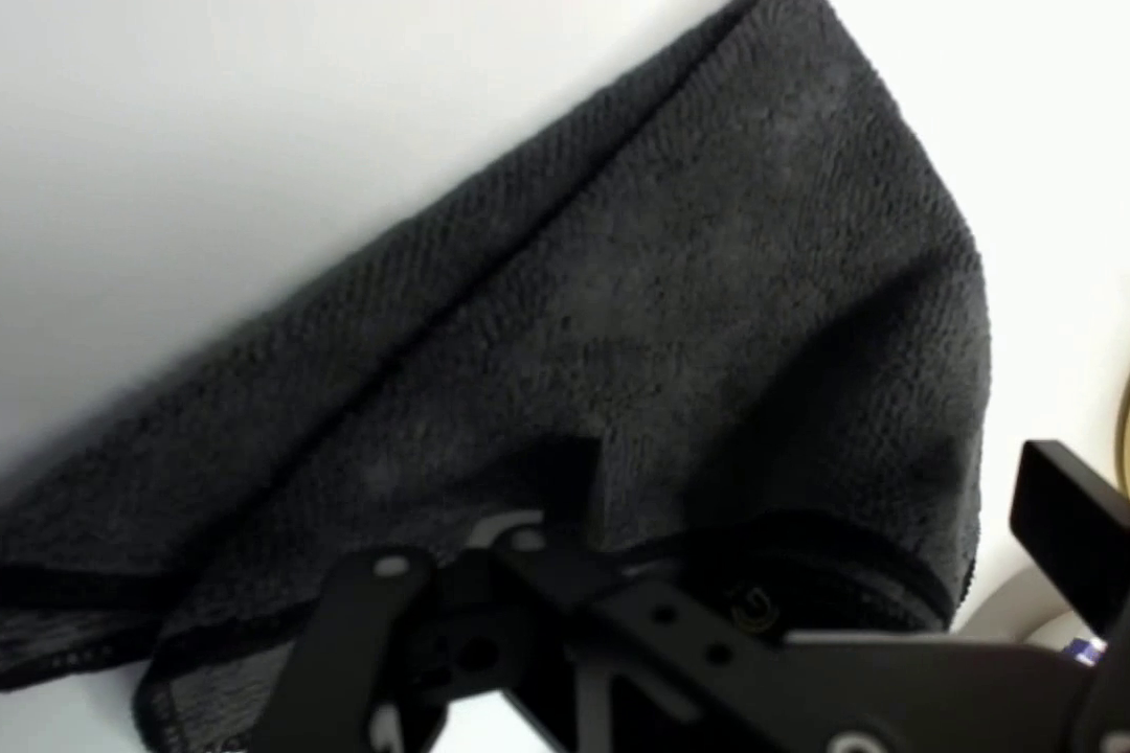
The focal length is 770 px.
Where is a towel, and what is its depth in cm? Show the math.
Location: (652, 346)
Edges: (53, 449), (983, 290)
Size in pixels = √((983 - 53)² + (449 - 290)²) = 943 px
Physical size ≈ 19.4 cm
Depth = focal length × physical size / size in pixels = 770 × 19.4 / 943 = 15.8 cm
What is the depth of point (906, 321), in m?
0.18
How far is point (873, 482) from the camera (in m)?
0.17
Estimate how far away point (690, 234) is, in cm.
17.0
